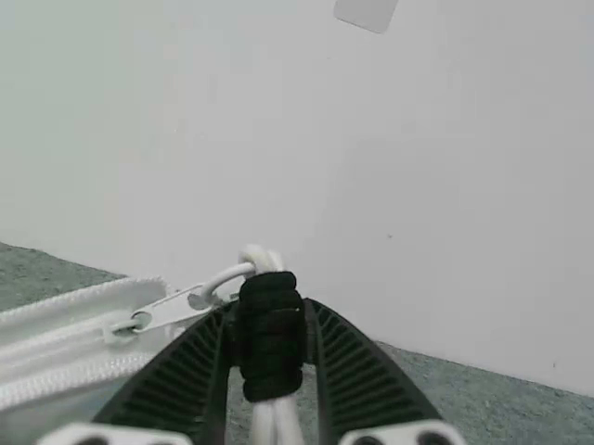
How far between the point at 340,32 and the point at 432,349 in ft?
1.164

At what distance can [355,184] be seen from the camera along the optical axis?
0.440m

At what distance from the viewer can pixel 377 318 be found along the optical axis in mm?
477

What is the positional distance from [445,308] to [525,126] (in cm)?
20.7

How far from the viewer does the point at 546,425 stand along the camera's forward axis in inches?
16.33

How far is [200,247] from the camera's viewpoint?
0.470m

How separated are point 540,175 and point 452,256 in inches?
4.64

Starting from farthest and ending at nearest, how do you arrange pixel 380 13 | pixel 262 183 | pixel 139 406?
pixel 262 183 → pixel 380 13 → pixel 139 406

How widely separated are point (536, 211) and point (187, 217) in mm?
370

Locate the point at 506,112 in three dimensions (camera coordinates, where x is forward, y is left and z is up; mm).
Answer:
(408, -194, 107)

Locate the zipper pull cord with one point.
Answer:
(270, 320)

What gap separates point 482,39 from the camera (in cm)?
39.1

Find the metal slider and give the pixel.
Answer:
(140, 321)

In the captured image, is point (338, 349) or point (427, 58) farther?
point (427, 58)

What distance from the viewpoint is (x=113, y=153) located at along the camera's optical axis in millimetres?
453

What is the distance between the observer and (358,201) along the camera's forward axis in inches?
17.51

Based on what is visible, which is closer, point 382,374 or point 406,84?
point 382,374

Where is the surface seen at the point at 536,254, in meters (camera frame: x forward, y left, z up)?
(0.443, -0.243, -0.033)

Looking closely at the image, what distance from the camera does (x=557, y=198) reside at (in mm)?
426
